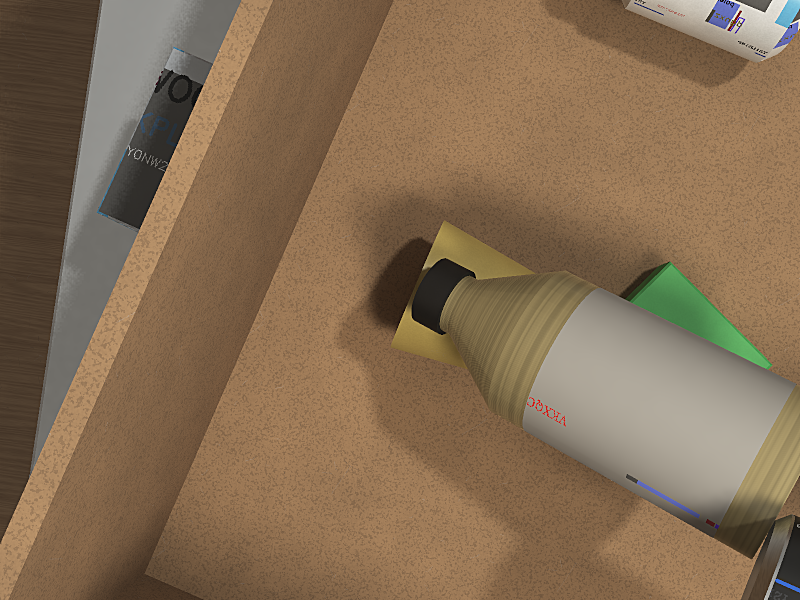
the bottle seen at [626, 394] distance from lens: 368 millimetres
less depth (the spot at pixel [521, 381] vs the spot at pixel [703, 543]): the spot at pixel [521, 381]
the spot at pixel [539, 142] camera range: 516 millimetres
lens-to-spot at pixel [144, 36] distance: 523 millimetres
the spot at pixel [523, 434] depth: 507 millimetres
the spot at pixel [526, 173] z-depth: 515 millimetres
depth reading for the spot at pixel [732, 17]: 463 millimetres
